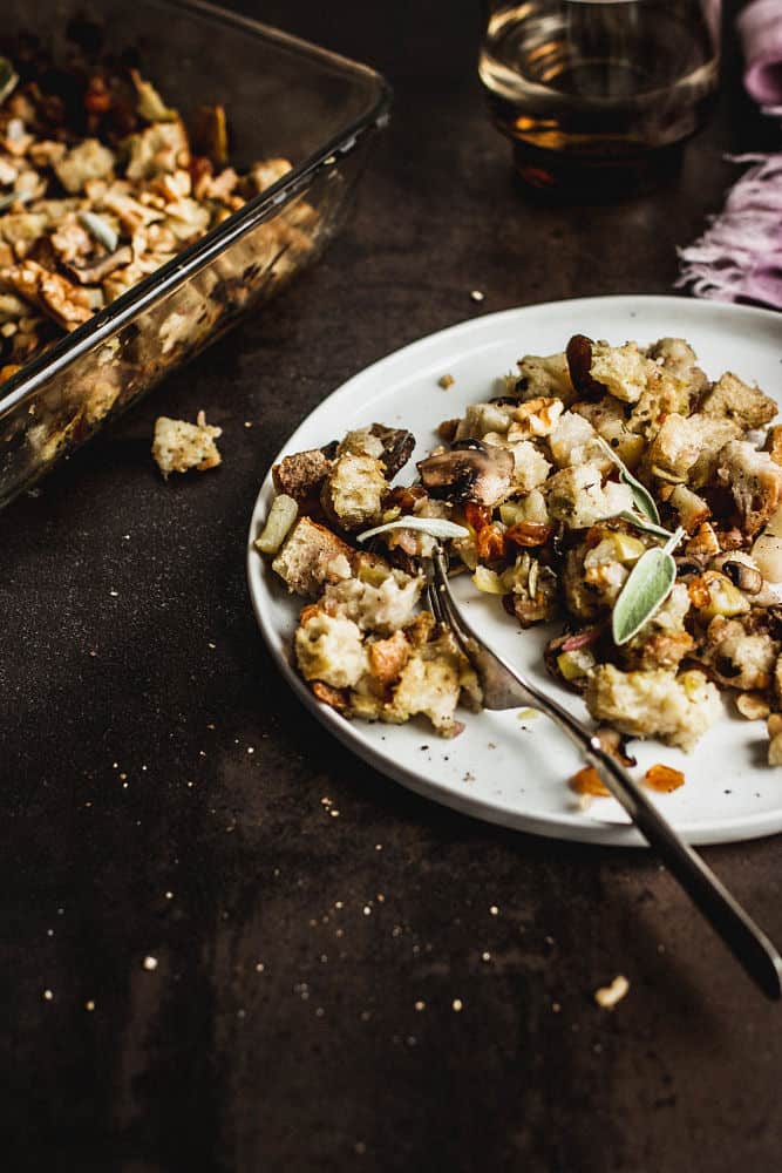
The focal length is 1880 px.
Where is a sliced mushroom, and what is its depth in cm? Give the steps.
Location: (469, 473)
Opposite edges: (420, 473), (512, 473)
Size in pixels = 512 − 420 = 92 px
Actual size ≈ 3.1 cm
Depth = focal length × actual size / size in pixels = 1880 × 3.1 / 92 = 63.3 cm
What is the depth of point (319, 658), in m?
0.581
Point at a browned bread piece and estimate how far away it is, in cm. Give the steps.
Location: (312, 558)
Opposite edges: (280, 577), (341, 540)
Size in pixels = √((341 − 280)² + (577 − 540)²) = 71 px
Actual size ≈ 2.4 cm
Depth = focal length × actual size / size in pixels = 1880 × 2.4 / 71 = 63.5 cm
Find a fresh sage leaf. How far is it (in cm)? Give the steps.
Location: (645, 590)
Opposite edges: (614, 643), (680, 529)
Size in pixels = √((680 − 614)² + (643 − 529)²) = 132 px
Actual size ≈ 4.1 cm
Depth = focal length × actual size / size in pixels = 1880 × 4.1 / 132 = 58.4 cm
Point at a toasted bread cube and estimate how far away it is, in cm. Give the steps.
Location: (654, 703)
Opposite edges: (586, 692), (719, 713)
Size in pixels = √((719 − 586)² + (713 − 692)²) = 135 px
Actual size ≈ 4.1 cm
Depth = focal length × actual size / size in pixels = 1880 × 4.1 / 135 = 57.1 cm
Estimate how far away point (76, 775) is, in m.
0.606
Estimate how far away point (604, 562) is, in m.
0.590
